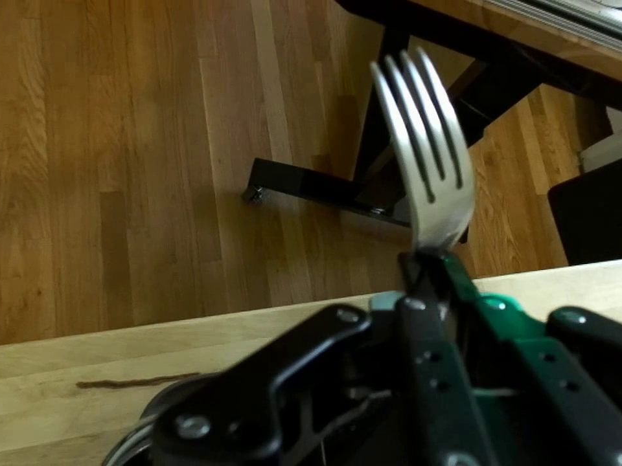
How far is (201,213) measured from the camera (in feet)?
4.247

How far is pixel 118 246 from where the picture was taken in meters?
1.241

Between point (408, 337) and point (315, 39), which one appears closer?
point (408, 337)

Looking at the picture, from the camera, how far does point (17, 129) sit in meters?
1.255

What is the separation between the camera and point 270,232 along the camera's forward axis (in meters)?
1.316

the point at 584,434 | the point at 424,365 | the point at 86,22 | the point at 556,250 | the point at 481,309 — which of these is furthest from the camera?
the point at 556,250

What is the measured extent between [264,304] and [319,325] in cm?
117.8

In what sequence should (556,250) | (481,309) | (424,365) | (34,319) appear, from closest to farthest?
(424,365) < (481,309) < (34,319) < (556,250)

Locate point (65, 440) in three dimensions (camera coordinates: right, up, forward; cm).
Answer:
(-16.6, -14.1, 33.1)

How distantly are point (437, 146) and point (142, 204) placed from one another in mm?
1229

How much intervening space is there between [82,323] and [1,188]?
0.391 metres

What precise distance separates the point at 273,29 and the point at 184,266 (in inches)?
29.98

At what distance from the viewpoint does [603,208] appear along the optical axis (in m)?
1.352

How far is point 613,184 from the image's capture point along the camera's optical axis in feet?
4.328

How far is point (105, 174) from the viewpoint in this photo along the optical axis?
127.1cm

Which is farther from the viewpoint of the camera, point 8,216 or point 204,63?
point 204,63

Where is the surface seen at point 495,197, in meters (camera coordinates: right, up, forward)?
(0.586, 0.112, 1.473)

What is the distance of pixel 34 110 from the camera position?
4.171 ft

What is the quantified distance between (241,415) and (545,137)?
67.32 inches

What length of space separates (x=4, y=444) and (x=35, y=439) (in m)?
0.018

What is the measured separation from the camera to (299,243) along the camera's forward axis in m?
1.324

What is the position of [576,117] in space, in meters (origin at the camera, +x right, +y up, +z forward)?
(0.915, 0.400, 1.591)

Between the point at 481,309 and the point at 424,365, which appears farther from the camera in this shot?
the point at 481,309
